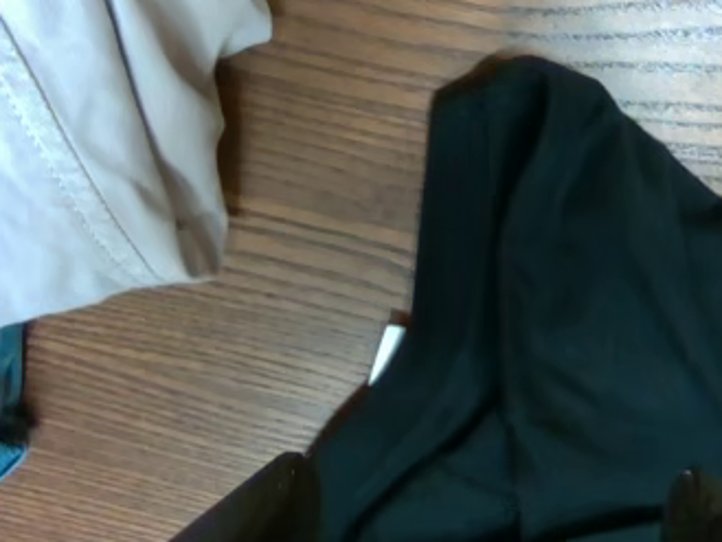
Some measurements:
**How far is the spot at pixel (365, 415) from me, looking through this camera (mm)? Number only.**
258

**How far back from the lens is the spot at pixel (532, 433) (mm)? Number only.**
243

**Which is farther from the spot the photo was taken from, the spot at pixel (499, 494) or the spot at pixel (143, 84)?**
spot at pixel (499, 494)

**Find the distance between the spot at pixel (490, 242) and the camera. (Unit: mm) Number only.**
227

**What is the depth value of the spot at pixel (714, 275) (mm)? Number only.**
215

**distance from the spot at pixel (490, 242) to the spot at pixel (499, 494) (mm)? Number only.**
94

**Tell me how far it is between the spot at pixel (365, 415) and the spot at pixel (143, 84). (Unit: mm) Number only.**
131

